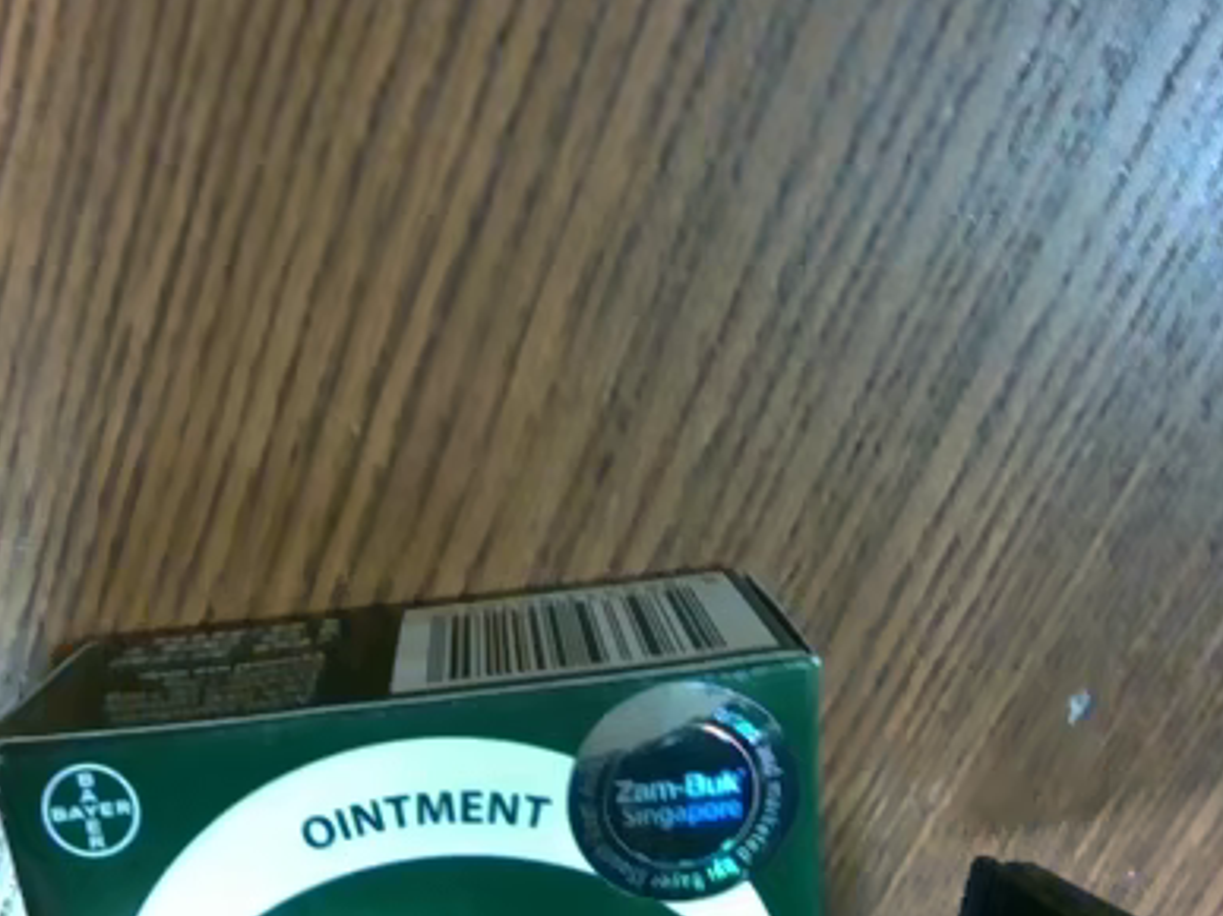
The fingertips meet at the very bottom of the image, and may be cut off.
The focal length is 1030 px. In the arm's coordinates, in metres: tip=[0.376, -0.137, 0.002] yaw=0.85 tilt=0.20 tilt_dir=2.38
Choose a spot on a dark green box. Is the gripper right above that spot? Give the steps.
Dark green box: at (415, 835)
Going straight down, the gripper lands at: (491, 902)
Error right in the picture ~ -0.006 m
Error up in the picture ~ 0.013 m
Picture right, in the arm's axes = (cos(yaw), sin(yaw)) = (cos(0.85), sin(0.85)) = (0.660, 0.751)
Picture up, in the arm's axes = (-sin(yaw), cos(yaw)) = (-0.751, 0.660)
Move = error right * picture right + error up * picture up = -0.006 * (0.660, 0.751) + 0.013 * (-0.751, 0.660) = (-0.014, 0.004) m
Target = tip + move = (0.376, -0.137) + (-0.014, 0.004) = (0.362, -0.133) m
Length of the move = sqrt((-0.014)**2 + 0.004**2) = 0.015 m
Lined up (within 0.02 m)? 0.015 < 0.02, so yes
